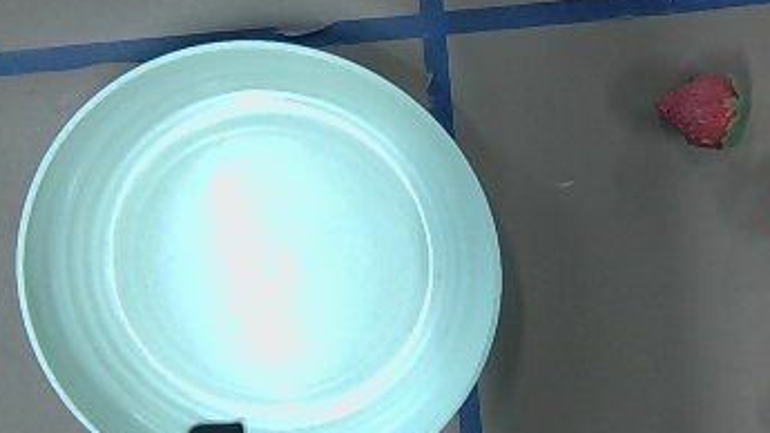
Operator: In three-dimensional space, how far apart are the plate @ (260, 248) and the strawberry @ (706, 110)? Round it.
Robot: ~0.20 m
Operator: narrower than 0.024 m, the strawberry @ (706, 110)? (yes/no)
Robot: no
